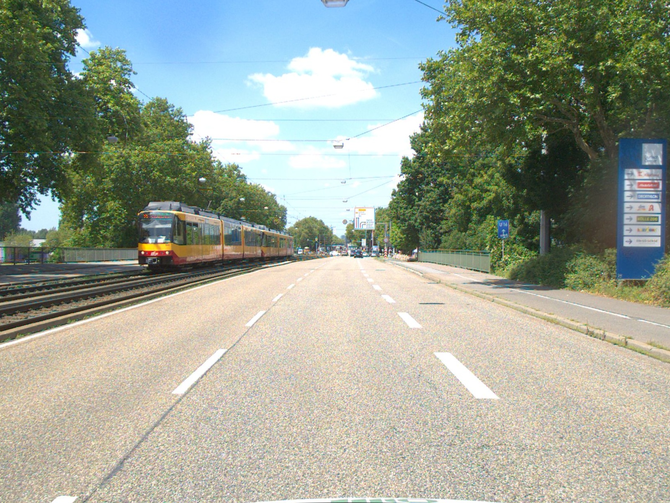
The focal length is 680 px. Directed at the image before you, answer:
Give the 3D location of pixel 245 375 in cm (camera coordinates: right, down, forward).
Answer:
(-106, 140, 804)

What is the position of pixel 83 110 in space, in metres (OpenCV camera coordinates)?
(-15.04, -8.06, 40.72)

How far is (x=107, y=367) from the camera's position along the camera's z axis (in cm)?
831

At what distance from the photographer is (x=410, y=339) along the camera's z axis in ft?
37.1

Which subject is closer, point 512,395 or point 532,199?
point 512,395

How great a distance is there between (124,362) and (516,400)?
488 centimetres

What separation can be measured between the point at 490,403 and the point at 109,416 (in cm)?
362

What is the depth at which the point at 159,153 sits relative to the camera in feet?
241

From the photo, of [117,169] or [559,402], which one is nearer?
[559,402]

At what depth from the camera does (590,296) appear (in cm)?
2020

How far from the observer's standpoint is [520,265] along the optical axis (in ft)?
105

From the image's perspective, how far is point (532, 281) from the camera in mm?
28058

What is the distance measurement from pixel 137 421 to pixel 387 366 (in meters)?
3.67

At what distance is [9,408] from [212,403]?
1.80m

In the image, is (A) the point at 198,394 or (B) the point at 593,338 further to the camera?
(B) the point at 593,338

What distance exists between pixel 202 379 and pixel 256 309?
8.59 metres

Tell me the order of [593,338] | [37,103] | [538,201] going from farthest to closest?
[37,103] → [538,201] → [593,338]

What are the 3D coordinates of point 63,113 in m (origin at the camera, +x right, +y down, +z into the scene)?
(-16.08, -7.80, 40.40)

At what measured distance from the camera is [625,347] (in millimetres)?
10696

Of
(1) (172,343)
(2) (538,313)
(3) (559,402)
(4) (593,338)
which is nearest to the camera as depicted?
(3) (559,402)

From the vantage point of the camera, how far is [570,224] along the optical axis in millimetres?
27623

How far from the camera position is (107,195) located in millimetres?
72511

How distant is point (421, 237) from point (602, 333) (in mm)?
61334
